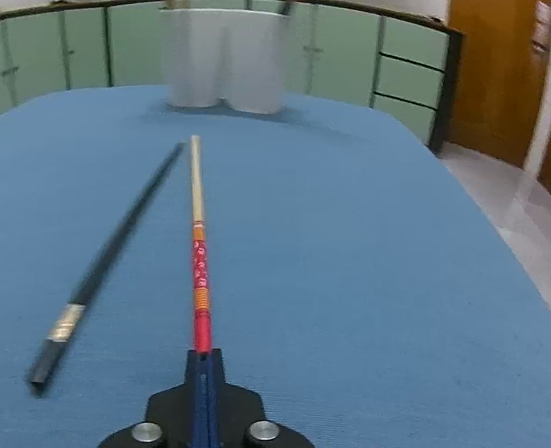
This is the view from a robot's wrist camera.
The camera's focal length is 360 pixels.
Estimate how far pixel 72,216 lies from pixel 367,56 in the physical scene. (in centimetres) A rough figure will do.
200 centimetres

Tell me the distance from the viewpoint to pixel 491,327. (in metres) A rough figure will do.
0.16 metres

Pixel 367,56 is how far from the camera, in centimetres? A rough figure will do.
184 centimetres

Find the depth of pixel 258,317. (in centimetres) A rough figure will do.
15 centimetres

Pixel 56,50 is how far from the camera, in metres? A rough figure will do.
1.56 metres

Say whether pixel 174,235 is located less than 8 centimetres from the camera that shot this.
no

